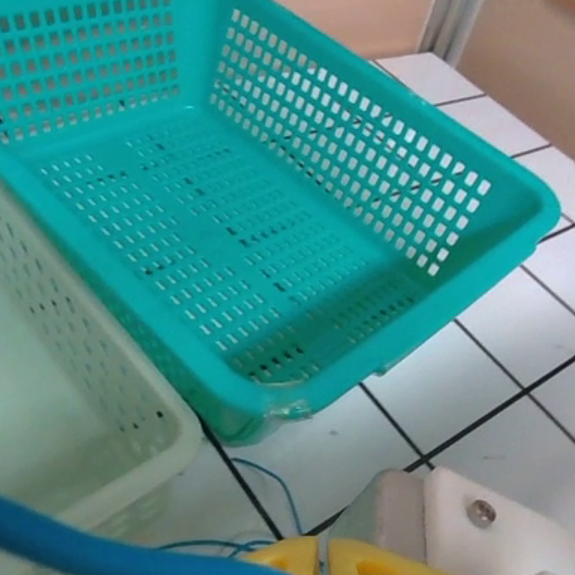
### To drag the white basket seen at (29, 394) toward the centre of the photo, which way should it be pulled, right or left?
Right.

### The white basket seen at (29, 394) would fall on which page of a book spread, left or right, if the image is printed as-is?
Left.

